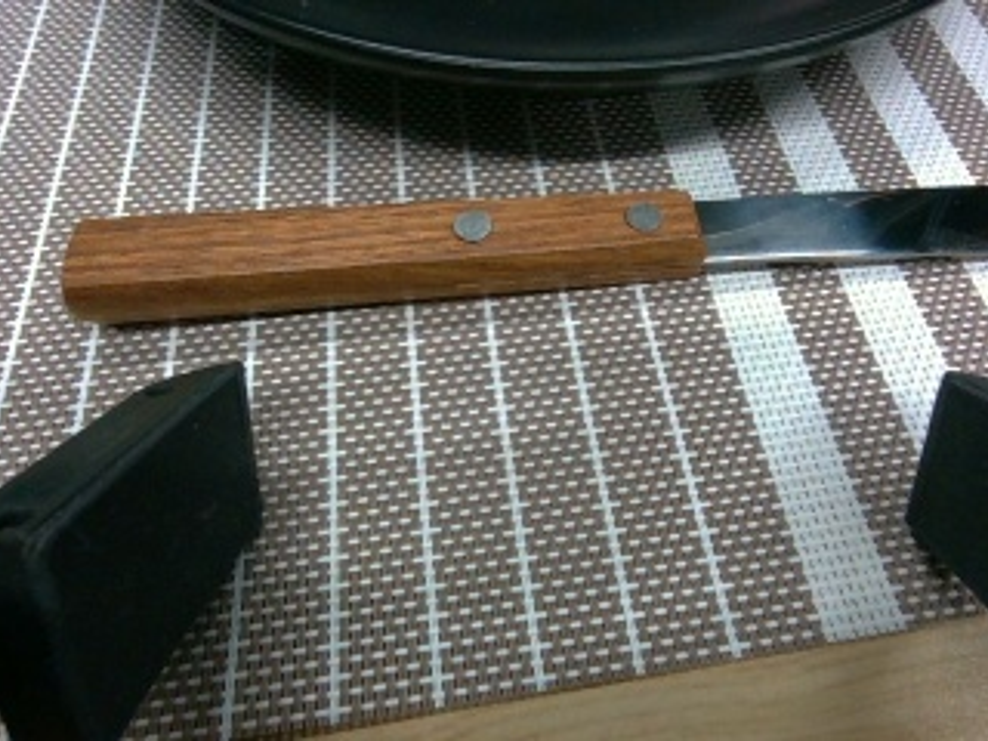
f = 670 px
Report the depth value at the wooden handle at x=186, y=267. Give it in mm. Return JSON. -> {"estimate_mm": 101}
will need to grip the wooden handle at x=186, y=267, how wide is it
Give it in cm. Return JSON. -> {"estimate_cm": 1.4}
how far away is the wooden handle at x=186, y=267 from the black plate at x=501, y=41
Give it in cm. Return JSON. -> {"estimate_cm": 6.4}
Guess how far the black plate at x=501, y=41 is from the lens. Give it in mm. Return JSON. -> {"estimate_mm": 115}
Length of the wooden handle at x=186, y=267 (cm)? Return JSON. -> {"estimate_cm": 9.7}
